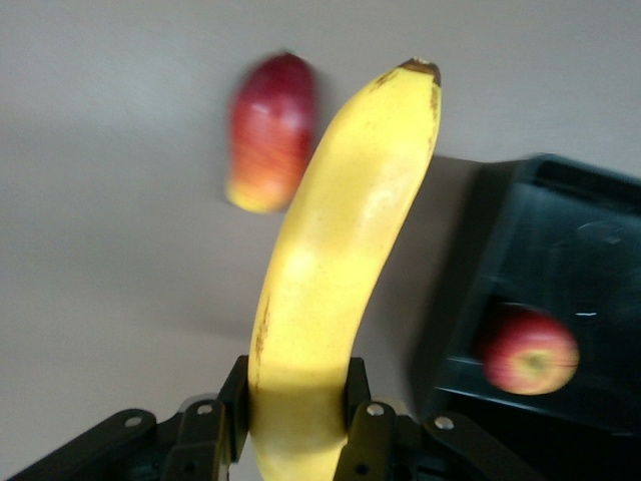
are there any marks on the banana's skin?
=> yes, it has some brownish marks on its yellow skin.
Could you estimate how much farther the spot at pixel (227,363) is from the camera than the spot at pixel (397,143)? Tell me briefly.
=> by 27.1 centimeters
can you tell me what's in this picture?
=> a black gripper is holding a yellow banana over a pale grey surface, with a red and yellow fruit lying nearby and another in a dark tray on the right.
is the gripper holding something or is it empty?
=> it's holding something, with a banana between its jaws.
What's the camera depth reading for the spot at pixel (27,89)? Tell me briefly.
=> About 32.5 centimeters.
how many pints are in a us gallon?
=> there are 8 pints in a us gallon.
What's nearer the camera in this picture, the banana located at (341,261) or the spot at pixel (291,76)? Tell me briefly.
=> Pretty sure it's the banana located at (341,261).
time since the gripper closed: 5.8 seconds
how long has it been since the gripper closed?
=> it's been 5.8 seconds.
